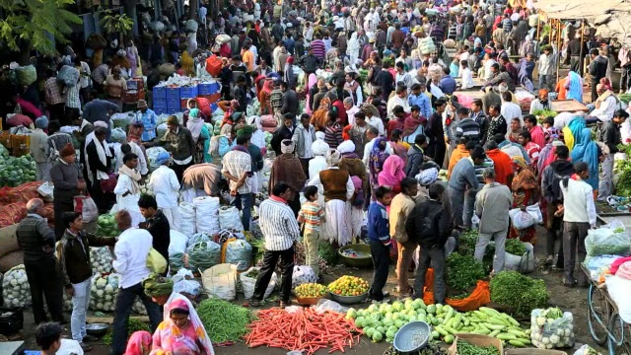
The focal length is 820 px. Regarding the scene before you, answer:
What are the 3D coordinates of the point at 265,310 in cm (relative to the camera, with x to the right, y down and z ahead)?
(-57, 152, 938)

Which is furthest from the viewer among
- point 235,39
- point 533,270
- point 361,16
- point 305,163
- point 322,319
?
point 361,16

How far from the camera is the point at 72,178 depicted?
420 inches

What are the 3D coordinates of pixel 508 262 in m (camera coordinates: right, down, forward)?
(2.42, 1.07, 10.30)

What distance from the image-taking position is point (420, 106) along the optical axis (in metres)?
14.9

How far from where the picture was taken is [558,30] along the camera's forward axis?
22.0m

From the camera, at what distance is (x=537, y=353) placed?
8047 millimetres

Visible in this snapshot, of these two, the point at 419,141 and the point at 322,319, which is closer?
the point at 322,319

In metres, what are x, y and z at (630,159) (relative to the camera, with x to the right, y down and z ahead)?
(4.98, -0.29, 12.97)

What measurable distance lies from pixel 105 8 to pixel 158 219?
53.3 feet

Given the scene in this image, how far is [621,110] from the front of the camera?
12.6m

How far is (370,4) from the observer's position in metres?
32.7

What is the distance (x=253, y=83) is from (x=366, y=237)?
29.4 ft

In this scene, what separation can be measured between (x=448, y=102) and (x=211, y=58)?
796 cm

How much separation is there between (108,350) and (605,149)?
8076 millimetres

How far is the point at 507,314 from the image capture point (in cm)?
932

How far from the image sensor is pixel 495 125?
1320 centimetres

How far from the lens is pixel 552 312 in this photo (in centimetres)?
855

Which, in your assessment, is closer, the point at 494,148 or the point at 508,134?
the point at 494,148

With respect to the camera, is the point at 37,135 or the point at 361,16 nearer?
the point at 37,135

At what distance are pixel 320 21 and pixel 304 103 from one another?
1221 cm

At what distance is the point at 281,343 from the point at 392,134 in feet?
13.9

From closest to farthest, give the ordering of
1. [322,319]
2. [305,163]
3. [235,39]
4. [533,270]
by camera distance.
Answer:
[322,319]
[533,270]
[305,163]
[235,39]
